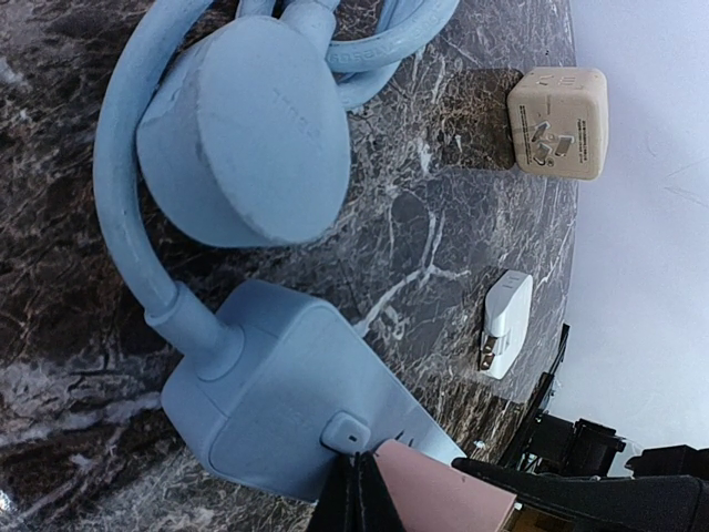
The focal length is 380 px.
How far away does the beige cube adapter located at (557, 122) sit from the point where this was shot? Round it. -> 18 cm
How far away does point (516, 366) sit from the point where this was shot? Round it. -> 33 cm
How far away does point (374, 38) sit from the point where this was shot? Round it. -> 7 cm
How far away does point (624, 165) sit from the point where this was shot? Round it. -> 42 cm
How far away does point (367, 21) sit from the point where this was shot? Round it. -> 11 cm
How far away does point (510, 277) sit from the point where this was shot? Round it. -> 23 cm
